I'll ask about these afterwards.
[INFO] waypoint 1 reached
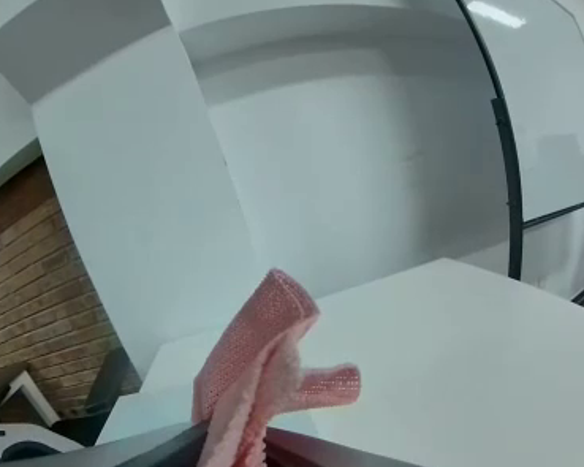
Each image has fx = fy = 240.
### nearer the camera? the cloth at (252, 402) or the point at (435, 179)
cloth at (252, 402)

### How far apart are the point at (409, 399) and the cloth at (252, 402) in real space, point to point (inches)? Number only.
9.7

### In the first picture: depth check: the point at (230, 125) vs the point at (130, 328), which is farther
point at (230, 125)

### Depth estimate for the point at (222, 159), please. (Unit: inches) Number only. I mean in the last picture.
19.8

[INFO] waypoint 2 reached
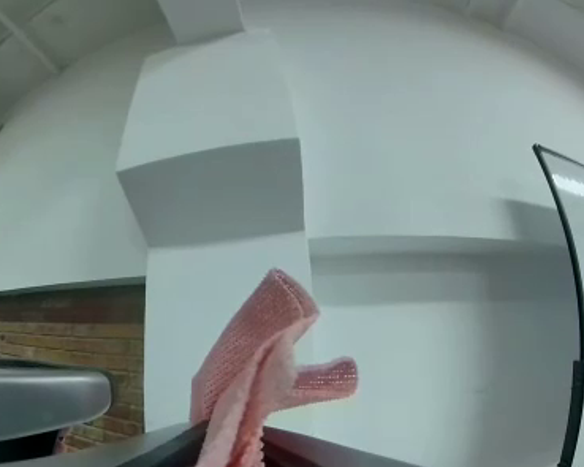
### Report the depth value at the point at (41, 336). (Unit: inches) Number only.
22.7

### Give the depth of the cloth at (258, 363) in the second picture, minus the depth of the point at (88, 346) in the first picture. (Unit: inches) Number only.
-19.5

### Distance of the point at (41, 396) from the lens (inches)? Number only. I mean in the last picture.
1.9

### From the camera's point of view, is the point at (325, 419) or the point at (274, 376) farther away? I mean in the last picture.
point at (325, 419)

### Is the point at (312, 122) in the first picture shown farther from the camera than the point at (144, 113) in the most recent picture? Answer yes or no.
yes

